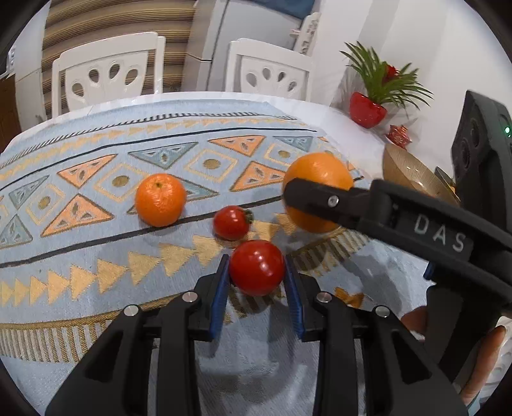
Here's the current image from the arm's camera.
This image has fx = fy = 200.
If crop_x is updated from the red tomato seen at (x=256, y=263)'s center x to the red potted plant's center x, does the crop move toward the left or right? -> right
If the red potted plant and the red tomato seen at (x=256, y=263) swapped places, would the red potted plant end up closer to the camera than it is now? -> yes
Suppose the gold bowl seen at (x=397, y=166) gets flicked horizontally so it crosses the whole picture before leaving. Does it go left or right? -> left
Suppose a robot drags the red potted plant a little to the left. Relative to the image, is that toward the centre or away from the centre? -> toward the centre
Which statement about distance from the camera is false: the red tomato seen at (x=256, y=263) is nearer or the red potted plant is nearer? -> the red potted plant is nearer
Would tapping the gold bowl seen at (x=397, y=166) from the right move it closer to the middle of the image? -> yes
